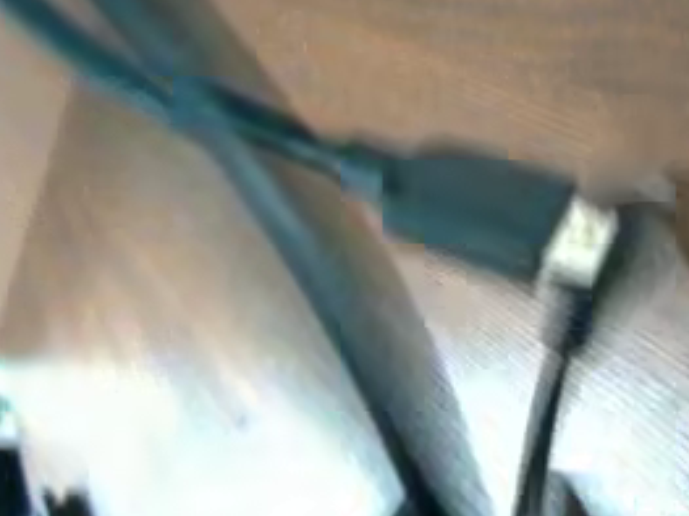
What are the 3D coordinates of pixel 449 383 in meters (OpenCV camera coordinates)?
(0.034, 0.039, 0.268)

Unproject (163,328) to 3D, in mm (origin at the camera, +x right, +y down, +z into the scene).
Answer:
(-96, 38, 497)

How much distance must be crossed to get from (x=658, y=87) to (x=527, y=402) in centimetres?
9.4

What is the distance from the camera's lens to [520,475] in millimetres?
232

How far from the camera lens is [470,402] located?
0.26 metres

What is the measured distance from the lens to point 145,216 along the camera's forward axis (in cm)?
56.7

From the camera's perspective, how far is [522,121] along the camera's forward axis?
0.26 m

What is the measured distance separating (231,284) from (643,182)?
0.833 ft

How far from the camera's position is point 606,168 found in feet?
0.74

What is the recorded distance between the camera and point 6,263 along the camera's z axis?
2.801 feet

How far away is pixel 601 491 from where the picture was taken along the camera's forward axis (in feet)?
0.68

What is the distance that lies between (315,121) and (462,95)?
0.11 metres

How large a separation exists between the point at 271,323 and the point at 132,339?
178mm

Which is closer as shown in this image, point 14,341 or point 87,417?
point 87,417

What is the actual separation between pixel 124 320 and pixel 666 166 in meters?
0.41

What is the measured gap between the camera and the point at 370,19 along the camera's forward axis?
362 mm

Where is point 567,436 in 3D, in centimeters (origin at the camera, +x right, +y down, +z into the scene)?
(5.9, 4.7, 22.1)

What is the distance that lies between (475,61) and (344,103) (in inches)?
3.51

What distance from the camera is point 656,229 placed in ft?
0.68
